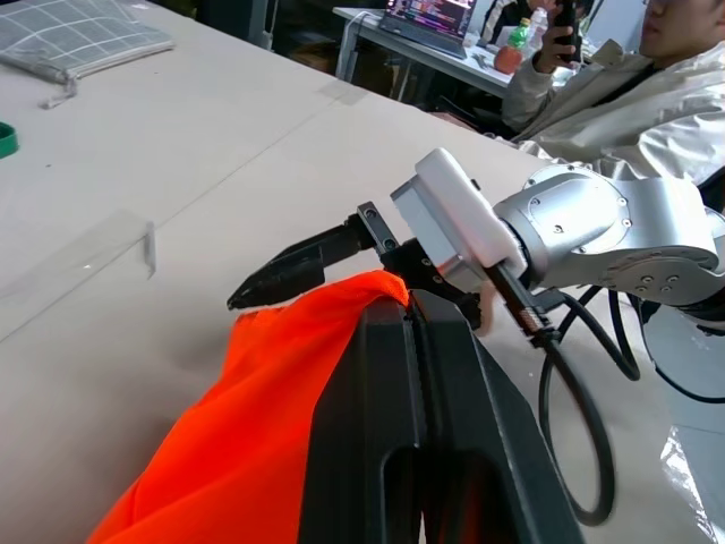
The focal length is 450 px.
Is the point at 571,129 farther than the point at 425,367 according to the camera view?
Yes

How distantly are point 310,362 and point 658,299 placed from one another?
0.764ft

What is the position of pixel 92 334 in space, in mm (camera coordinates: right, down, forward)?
(-145, 33, 237)

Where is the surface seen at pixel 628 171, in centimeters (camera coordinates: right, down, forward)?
(47.6, -18.2, 80.1)

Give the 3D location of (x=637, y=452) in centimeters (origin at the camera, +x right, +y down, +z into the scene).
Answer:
(17.5, 11.6, 28.4)

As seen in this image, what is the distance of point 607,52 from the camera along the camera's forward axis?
3.407ft

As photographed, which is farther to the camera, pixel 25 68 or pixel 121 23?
pixel 121 23

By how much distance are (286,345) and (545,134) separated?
1039 mm

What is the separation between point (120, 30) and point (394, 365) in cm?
62.1

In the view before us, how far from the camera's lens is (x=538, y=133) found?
1021mm

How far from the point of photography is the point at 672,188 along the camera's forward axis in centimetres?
23.3

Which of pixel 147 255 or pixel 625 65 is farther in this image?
pixel 625 65

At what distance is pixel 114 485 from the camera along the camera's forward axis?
0.602 ft

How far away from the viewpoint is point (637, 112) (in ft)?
2.876

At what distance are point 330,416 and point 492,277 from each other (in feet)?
0.395

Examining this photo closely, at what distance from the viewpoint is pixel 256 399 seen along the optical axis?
120 mm

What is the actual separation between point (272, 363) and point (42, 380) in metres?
0.159

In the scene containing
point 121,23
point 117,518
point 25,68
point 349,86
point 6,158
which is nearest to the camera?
point 117,518

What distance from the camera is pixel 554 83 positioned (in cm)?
115.0

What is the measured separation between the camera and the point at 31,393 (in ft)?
0.667

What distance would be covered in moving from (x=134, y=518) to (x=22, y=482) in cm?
6.7

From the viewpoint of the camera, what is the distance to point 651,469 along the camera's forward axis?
276mm

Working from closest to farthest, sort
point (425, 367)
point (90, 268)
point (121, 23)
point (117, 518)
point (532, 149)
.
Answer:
point (425, 367) < point (117, 518) < point (90, 268) < point (121, 23) < point (532, 149)
